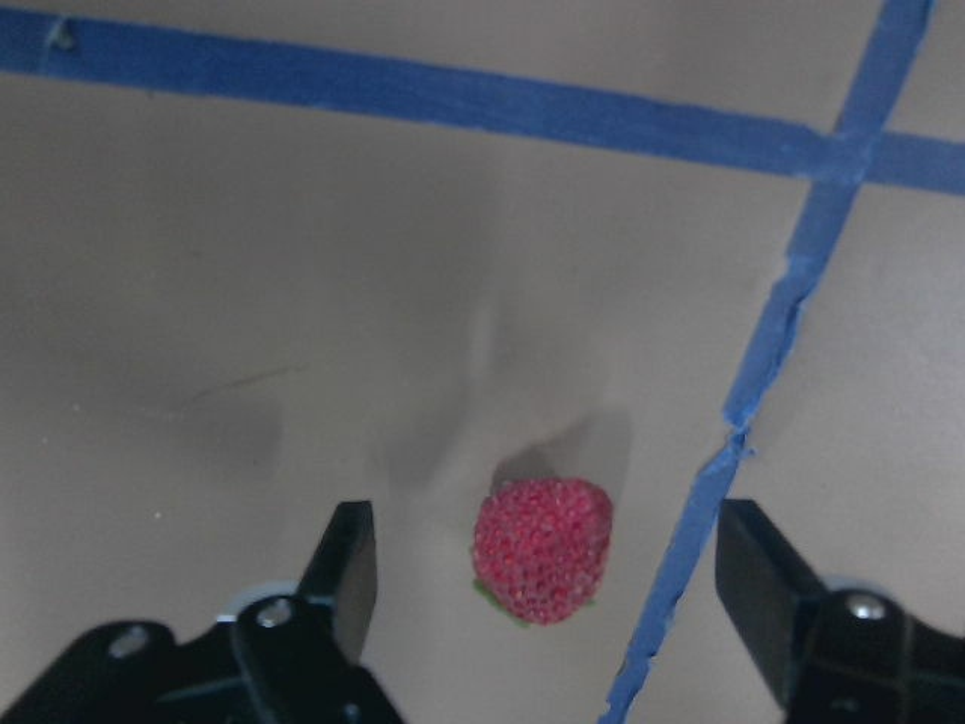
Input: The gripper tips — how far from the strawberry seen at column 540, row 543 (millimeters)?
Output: 14 millimeters
